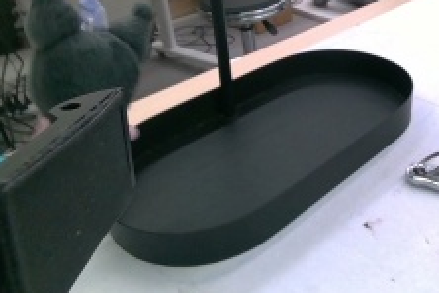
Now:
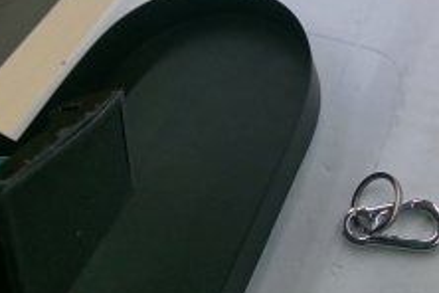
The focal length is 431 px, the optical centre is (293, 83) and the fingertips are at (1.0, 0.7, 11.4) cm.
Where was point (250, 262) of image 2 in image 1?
[339, 173]
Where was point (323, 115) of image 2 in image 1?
[409, 130]
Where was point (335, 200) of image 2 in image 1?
[405, 165]
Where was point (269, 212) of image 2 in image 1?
[360, 155]
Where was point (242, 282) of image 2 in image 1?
[331, 180]
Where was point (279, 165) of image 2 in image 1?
[371, 133]
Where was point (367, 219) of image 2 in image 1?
[424, 172]
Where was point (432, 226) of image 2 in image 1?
out of view
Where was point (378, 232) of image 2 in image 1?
[429, 180]
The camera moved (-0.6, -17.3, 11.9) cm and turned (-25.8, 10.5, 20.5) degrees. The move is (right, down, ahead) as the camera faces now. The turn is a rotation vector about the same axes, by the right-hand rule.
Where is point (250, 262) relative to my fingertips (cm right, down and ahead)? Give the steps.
In image 1: (339, 173)
Lens distortion: small
With the camera's turn undone = (339, 173) rotated by (25.8, -10.5, -20.5) degrees = (254, -29)
Disparity in y = -29 - 262 = -291 px
Pixels from centre = -29 - 83 = -112 px
Depth = (focal length * move down - pixels from centre * move ahead) / disparity = (431 * (-17.3) - (-112) * 11.9) / (-291) = (-7456.3 - (-1332.8)) / (-291) = -6123.5 / (-291) = 21.0 cm
Right of the camera = (x - centre x) * depth / focal length = (250 - 293) * 21.0 / 431 = -2.1 cm
Down from the camera = (y - centre y) * depth / focal length = (262 - 83) * 21.0 / 431 = 8.7 cm
Offset = (right, down, depth) - fingertips = (-2.1, 8.7, 21.0) - (1.0, 0.7, 11.4) = (-3.1, 8.0, 9.6) cm
Between the fingers? no
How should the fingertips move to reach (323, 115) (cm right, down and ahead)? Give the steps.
In image 1: (409, 130)
Lens distortion: small
With the camera's turn undone = (409, 130) rotated by (25.8, -10.5, -20.5) degrees = (306, -97)
Disparity in y = -97 - 115 = -212 px
Pixels from centre = -97 - 83 = -180 px
Depth = (focal length * move down - pixels from centre * move ahead) / disparity = (431 * (-17.3) - (-180) * 11.9) / (-212) = (-7456.3 - (-2142)) / (-212) = -5314.3 / (-212) = 25.1 cm
Right of the camera = (x - centre x) * depth / focal length = (323 - 293) * 25.1 / 431 = 1.7 cm
Down from the camera = (y - centre y) * depth / focal length = (115 - 83) * 25.1 / 431 = 1.9 cm
Offset = (right, down, depth) - fingertips = (1.7, 1.9, 25.1) - (1.0, 0.7, 11.4) = (0.7, 1.2, 13.7) cm
Between the fingers? no
